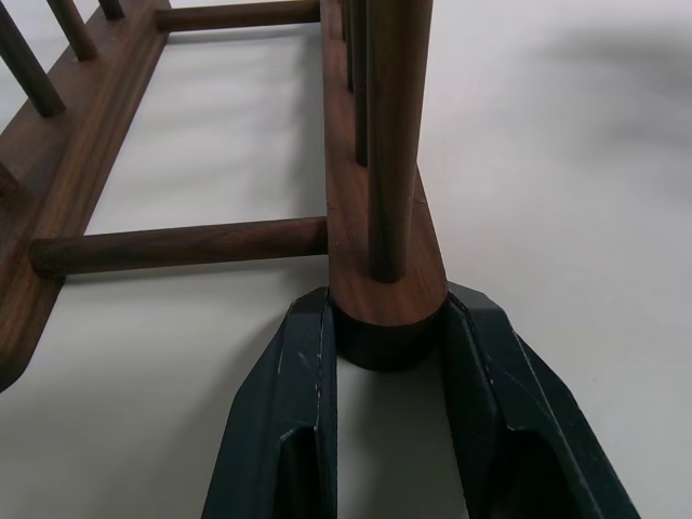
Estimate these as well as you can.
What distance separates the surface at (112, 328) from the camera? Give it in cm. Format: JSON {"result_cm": 10.0}
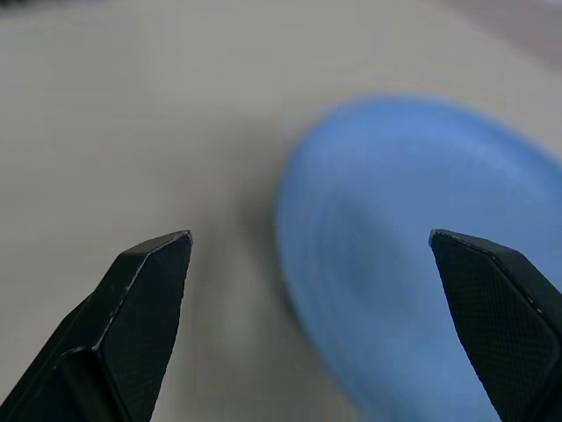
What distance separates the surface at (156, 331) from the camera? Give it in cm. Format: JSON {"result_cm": 7.5}
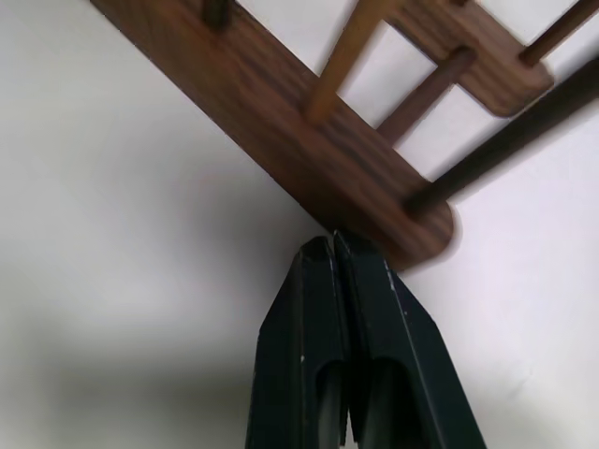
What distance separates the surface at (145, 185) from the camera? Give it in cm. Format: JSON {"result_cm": 10.1}
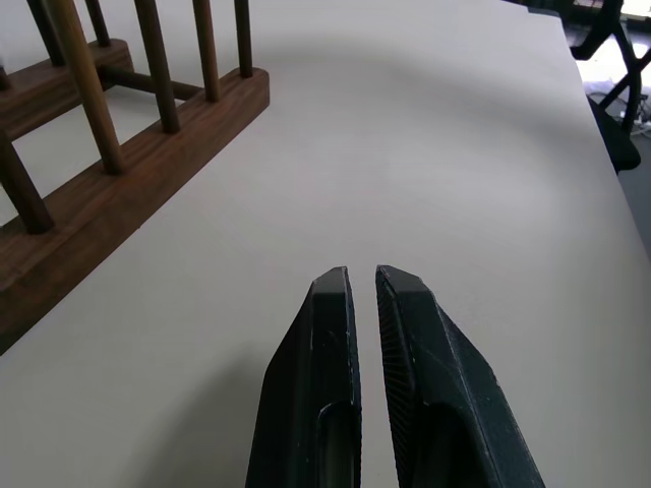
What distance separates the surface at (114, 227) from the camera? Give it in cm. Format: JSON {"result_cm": 14.7}
